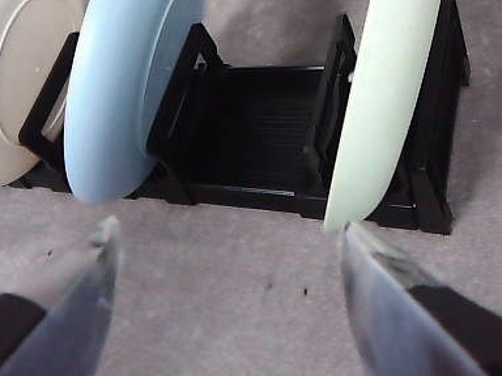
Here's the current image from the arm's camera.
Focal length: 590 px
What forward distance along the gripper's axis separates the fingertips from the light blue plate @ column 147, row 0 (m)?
Close to 0.204 metres.
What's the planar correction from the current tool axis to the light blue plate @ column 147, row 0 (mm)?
It's 45 millimetres left and 21 millimetres up.
